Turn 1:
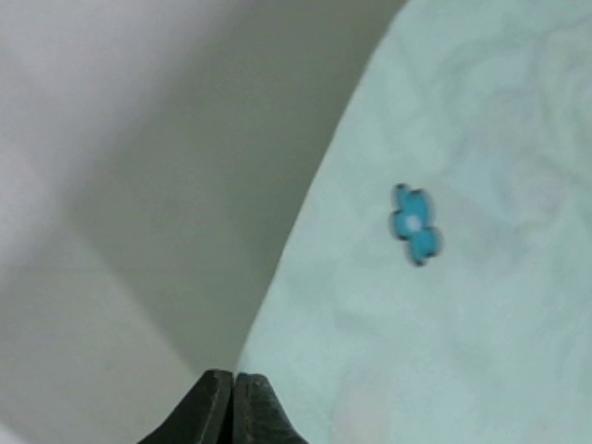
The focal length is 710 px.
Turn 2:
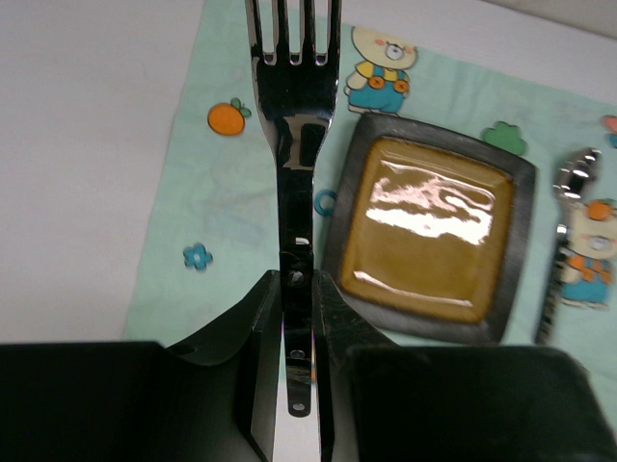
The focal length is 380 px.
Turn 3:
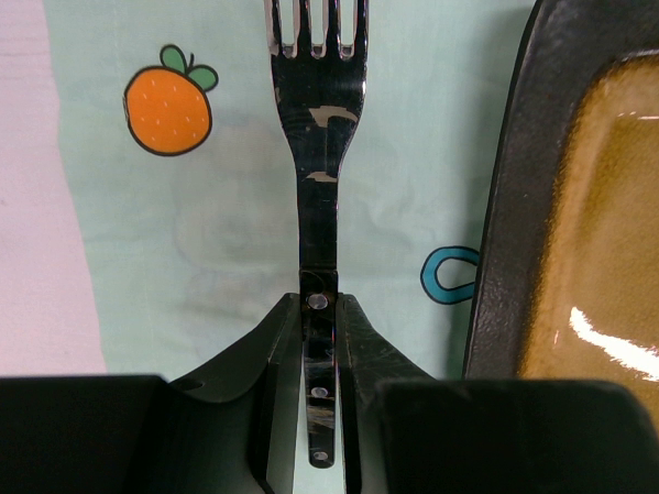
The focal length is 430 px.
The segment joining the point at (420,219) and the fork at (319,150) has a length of 5.9 cm.
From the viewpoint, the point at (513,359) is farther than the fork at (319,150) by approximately 3.3 cm.
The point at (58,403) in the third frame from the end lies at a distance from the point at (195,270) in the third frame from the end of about 6.2 cm.
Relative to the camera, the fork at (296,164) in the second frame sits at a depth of 11.8 cm.
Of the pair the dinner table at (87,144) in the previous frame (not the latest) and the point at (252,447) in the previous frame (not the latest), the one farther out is the dinner table at (87,144) in the previous frame (not the latest).
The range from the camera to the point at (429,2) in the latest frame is 13.8 cm.
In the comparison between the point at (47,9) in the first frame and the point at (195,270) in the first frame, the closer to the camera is the point at (47,9) in the first frame.
